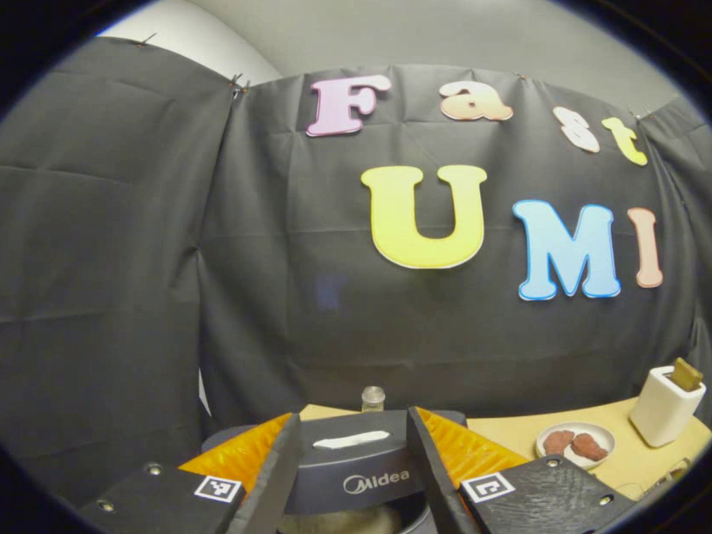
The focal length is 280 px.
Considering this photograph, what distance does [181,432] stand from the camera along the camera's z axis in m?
0.567

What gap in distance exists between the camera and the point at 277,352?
0.752m

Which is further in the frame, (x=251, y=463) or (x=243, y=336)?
(x=243, y=336)

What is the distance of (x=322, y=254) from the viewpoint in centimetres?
74.6

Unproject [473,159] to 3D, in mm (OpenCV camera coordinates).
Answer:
(343, -364, 699)

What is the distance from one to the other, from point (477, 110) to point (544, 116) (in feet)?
0.877

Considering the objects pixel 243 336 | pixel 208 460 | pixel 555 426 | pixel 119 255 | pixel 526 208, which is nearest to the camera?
pixel 208 460

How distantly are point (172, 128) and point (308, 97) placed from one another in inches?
20.23

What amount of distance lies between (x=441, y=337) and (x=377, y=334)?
0.559 feet

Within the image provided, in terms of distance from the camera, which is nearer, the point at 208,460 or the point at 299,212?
the point at 208,460

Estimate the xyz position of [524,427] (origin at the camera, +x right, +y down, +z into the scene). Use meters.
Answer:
(0.413, 0.430, 0.458)

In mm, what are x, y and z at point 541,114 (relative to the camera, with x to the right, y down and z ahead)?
(652, -631, 660)

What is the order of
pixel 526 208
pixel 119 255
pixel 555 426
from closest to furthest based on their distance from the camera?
pixel 555 426 < pixel 119 255 < pixel 526 208

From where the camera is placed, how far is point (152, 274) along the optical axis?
0.628 meters

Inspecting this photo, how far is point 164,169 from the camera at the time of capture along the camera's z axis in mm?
669

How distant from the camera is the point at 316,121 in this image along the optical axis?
2.694 feet

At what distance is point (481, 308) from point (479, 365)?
0.582 ft

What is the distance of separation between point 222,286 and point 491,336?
79.9cm

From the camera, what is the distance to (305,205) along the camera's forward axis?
77.5cm

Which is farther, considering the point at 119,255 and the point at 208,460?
the point at 119,255

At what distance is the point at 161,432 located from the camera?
1.659ft

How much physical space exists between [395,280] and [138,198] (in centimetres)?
79.0

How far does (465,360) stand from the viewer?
0.644 m
